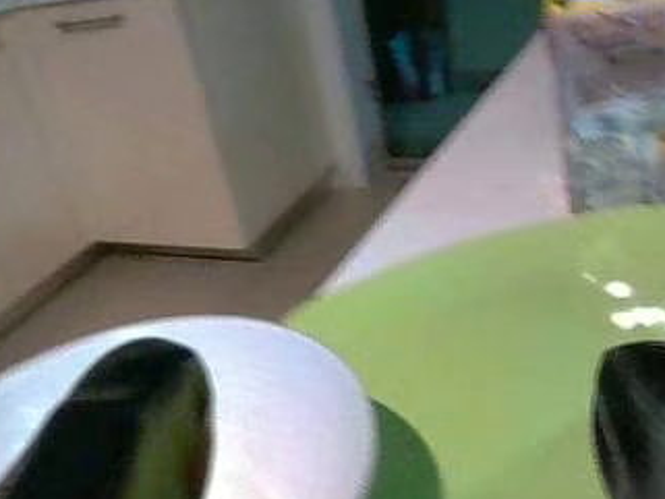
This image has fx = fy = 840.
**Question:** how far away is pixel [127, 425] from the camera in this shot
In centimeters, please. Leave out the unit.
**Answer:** 7.6

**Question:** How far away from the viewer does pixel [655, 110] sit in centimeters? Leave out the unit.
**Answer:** 39.8

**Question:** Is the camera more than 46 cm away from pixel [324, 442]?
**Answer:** No.

